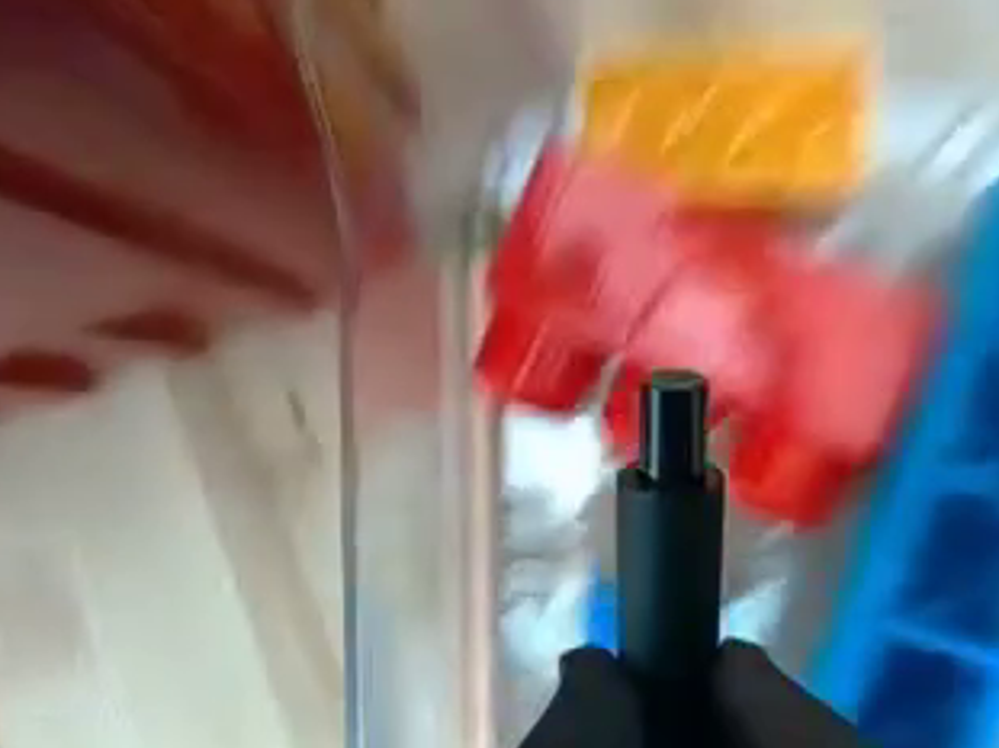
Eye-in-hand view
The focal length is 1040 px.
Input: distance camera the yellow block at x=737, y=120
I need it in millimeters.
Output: 252mm.
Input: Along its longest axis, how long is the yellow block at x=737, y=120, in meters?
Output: 0.069m.
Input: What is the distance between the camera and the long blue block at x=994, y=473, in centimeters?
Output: 20.0cm.
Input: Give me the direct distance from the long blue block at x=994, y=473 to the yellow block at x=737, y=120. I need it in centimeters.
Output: 11.0cm.
